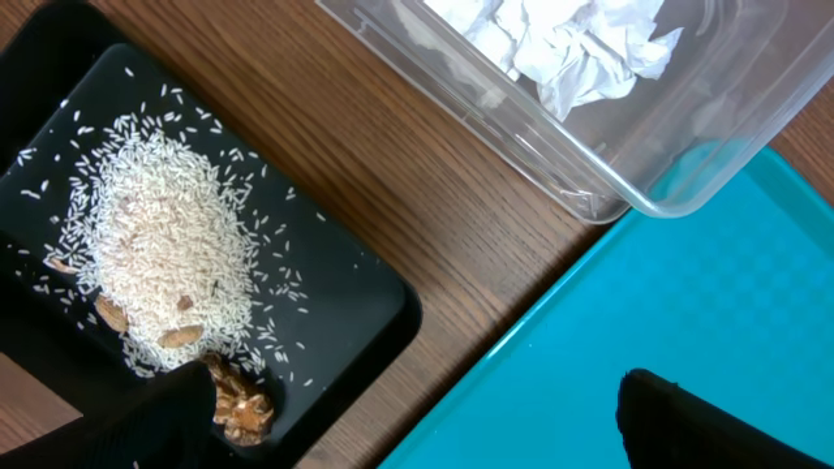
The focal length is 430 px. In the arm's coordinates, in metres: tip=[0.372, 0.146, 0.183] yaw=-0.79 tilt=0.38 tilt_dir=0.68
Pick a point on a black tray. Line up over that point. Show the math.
Black tray: pixel (61, 60)
Spot straight below the gripper: (405, 264)
Offset right in the image ≈ -0.206 m
Offset up in the image ≈ 0.124 m
Image right, in the arm's axes = (cos(yaw), sin(yaw)) = (cos(-0.79), sin(-0.79)) = (0.704, -0.710)
Image up, in the arm's axes = (-sin(yaw), cos(yaw)) = (0.710, 0.704)
Move = offset right × image right + offset up × image up = -0.206 × (0.704, -0.710) + 0.124 × (0.710, 0.704) = (-0.057, 0.234) m
New position = tip + move = (0.372, 0.146) + (-0.057, 0.234) = (0.315, 0.380) m
Distance to move = √((-0.057)² + 0.234²) = 0.241 m
Lined up before the move (within 0.02 m)? 0.241 ≥ 0.02, so no
